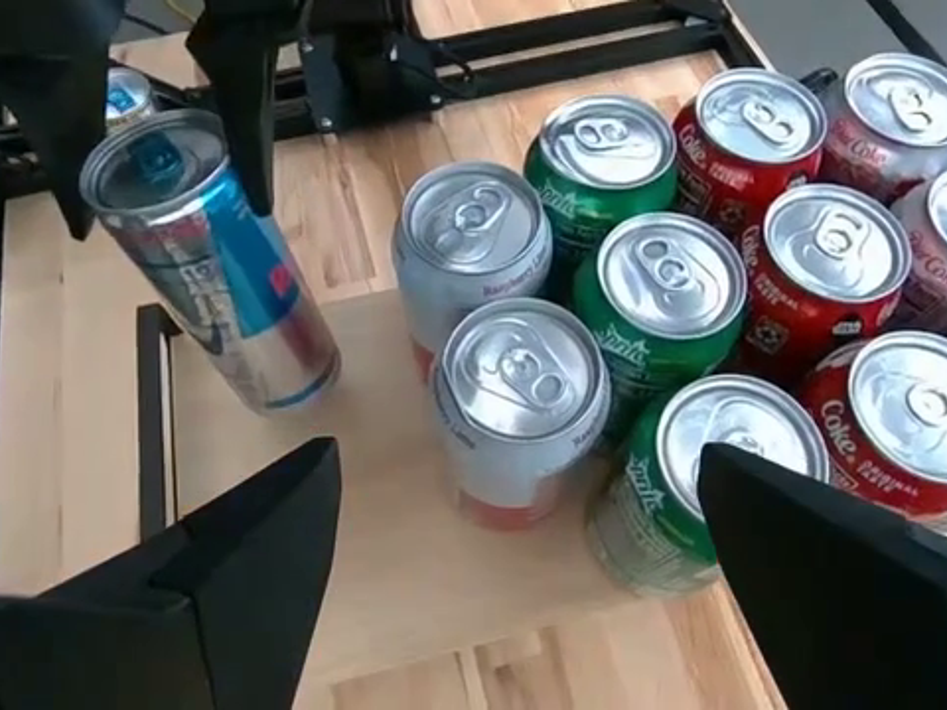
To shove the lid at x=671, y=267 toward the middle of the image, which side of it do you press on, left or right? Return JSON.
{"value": "right"}
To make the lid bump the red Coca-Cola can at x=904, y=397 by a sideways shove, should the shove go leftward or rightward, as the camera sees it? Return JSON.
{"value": "rightward"}
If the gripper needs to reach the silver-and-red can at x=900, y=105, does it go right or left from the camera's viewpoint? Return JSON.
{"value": "right"}
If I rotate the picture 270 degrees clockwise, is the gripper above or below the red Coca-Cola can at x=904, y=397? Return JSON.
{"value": "below"}
